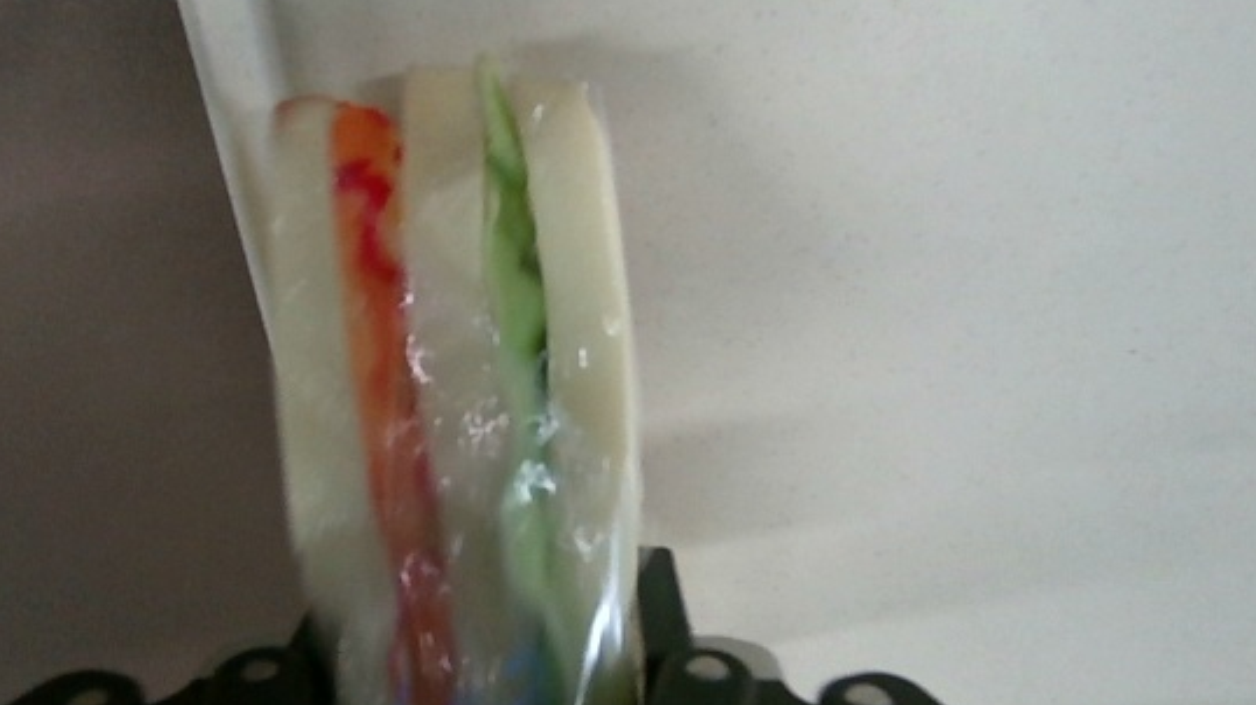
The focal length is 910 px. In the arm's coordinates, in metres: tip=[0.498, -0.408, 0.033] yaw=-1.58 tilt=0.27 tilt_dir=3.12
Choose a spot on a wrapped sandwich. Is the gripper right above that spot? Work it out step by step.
Wrapped sandwich: at (463, 426)
Going straight down, the gripper lands at: (523, 479)
Offset right in the image ≈ -0.002 m
Offset up in the image ≈ 0.051 m
Image right, in the arm's axes = (cos(yaw), sin(yaw)) = (cos(-1.58), sin(-1.58)) = (-0.009, -1.000)
Image up, in the arm's axes = (-sin(yaw), cos(yaw)) = (1.000, -0.009)
Move = offset right × image right + offset up × image up = -0.002 × (-0.009, -1.000) + 0.051 × (1.000, -0.009) = (0.051, 0.002) m
Goal = tip + move = (0.498, -0.408) + (0.051, 0.002) = (0.549, -0.406) m
Length of the move = √(0.051² + 0.002²) = 0.051 m
Lined up (within 0.02 m)? 0.051 ≥ 0.02, so no
